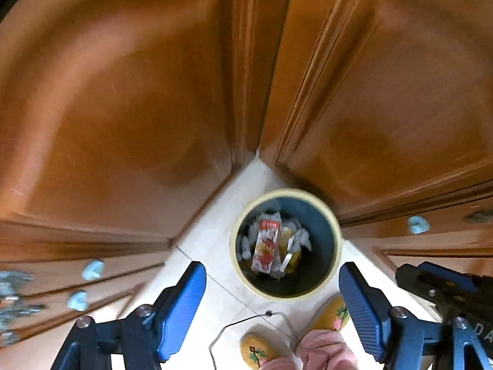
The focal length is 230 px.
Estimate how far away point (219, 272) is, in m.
0.65
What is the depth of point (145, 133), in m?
0.17
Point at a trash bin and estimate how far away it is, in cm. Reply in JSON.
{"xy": [319, 264], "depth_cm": 53.7}
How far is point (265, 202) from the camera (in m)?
0.49
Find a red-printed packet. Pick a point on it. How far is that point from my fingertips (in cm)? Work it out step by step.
Where the fingertips would meet: at (269, 267), depth ~ 13.1 cm
Red-printed packet: at (265, 247), depth ~ 56.6 cm
Ahead = object depth - fingertip depth = 56.6 - 13.1 = 43.5 cm
Right of the fingertips ~ -1.0 cm
Down from the fingertips ~ 6.5 cm
Distance = sqrt(ahead**2 + right**2 + down**2) = sqrt(43.5**2 + (-1.0)**2 + 6.5**2) = 44.0 cm
